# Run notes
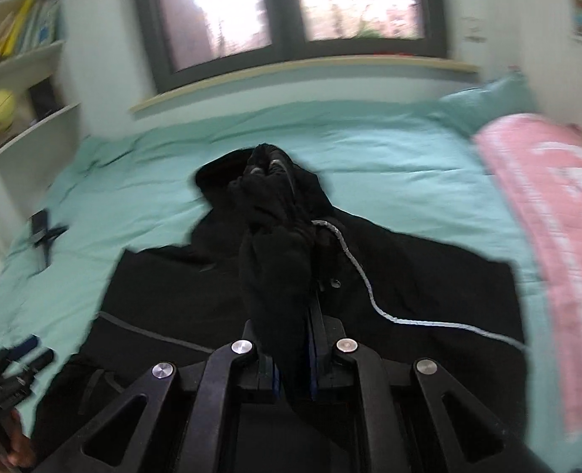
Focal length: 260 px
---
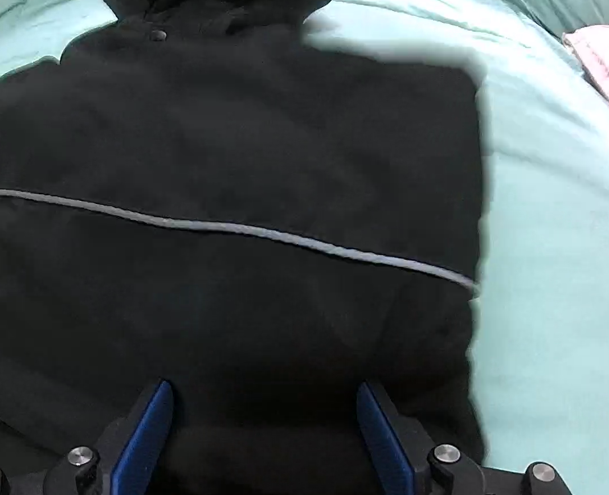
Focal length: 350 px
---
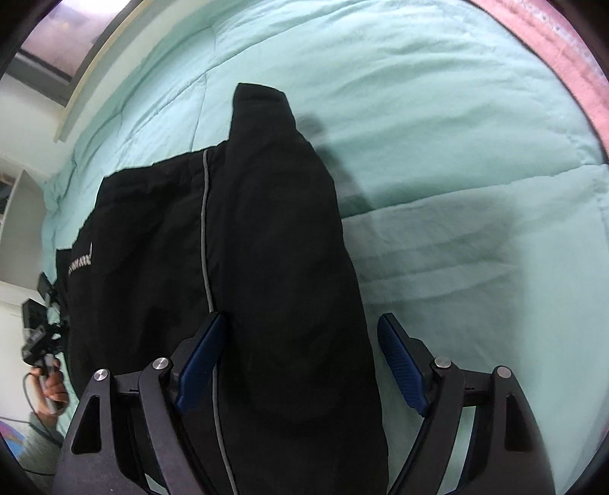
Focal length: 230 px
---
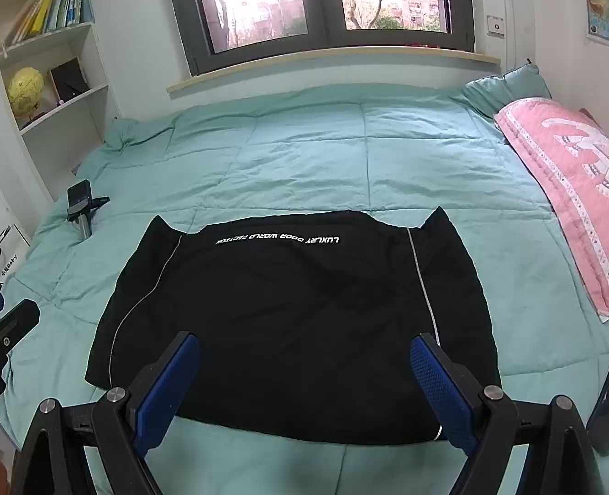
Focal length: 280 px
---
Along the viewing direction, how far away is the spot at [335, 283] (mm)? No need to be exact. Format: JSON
{"result_mm": 407}
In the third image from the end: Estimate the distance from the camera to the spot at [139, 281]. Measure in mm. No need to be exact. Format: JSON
{"result_mm": 122}
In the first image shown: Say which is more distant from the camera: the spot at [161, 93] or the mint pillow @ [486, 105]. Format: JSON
{"result": "spot at [161, 93]"}
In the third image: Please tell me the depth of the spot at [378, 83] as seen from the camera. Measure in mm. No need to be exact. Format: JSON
{"result_mm": 204}
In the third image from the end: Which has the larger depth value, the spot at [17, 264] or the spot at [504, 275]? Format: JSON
{"result": "spot at [504, 275]"}
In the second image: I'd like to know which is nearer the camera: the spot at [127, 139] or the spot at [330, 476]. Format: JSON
{"result": "spot at [330, 476]"}
